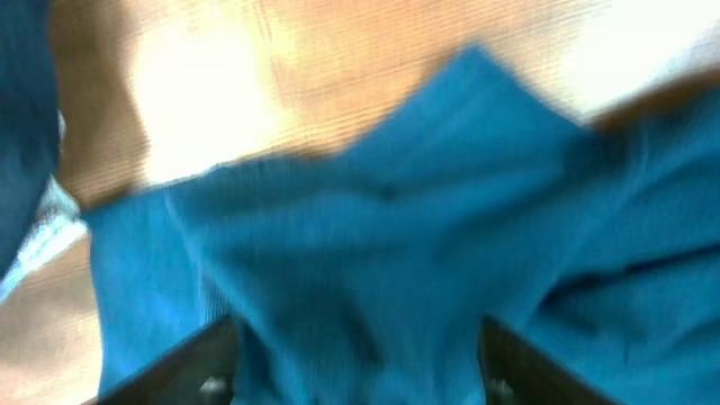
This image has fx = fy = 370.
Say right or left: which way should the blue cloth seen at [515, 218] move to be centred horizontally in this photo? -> left
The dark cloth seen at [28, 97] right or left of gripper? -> left
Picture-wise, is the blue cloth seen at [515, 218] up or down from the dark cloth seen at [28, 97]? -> down
